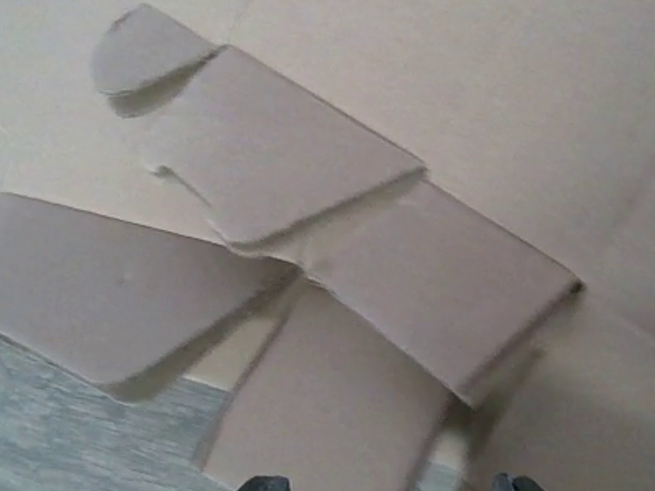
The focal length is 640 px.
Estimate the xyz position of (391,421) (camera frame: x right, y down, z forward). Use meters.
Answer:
(0.014, 0.038, 0.137)

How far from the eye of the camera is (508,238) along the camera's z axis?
5.49 inches

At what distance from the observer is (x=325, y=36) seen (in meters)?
0.184

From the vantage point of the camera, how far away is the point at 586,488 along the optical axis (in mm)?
115

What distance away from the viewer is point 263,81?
7.56 inches

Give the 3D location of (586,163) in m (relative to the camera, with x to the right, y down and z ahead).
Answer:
(0.056, -0.018, 0.134)

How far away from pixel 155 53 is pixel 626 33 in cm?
14.8

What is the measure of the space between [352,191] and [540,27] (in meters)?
0.057

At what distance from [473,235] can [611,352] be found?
38 mm

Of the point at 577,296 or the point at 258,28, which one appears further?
the point at 258,28

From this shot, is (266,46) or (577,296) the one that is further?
(266,46)

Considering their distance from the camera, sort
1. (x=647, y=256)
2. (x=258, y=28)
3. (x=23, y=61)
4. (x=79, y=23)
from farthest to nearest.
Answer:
1. (x=23, y=61)
2. (x=79, y=23)
3. (x=258, y=28)
4. (x=647, y=256)

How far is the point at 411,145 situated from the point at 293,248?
0.038 m

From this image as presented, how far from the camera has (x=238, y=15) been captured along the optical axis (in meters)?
0.207

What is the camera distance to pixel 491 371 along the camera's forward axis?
0.123m

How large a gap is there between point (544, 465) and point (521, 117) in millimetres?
76

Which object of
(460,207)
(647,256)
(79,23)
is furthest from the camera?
(79,23)

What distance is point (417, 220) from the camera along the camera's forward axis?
0.147m

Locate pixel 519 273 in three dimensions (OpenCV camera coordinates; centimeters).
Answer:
(4.1, 0.6, 13.3)

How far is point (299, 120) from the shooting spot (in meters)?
0.175

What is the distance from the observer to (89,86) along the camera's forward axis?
0.262 m

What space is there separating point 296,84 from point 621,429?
4.94 inches
